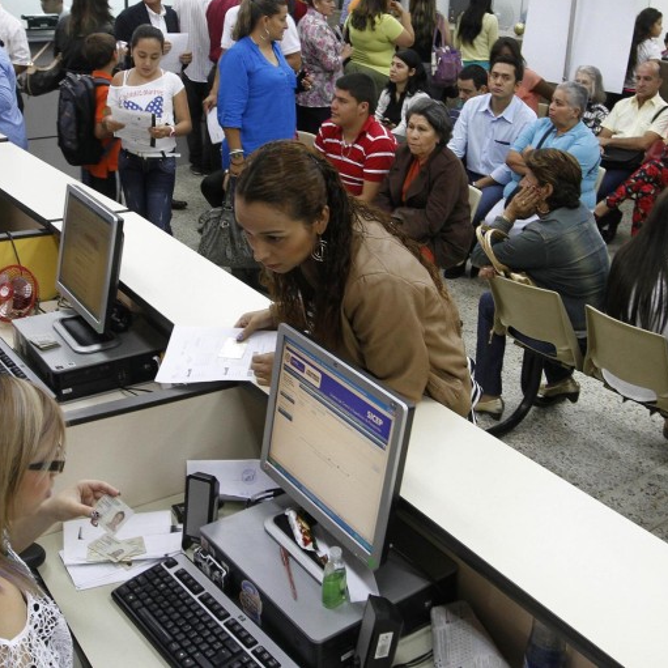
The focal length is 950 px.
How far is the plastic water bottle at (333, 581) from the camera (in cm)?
172.5
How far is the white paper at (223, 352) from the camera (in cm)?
236.7
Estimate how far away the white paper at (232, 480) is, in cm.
223.6
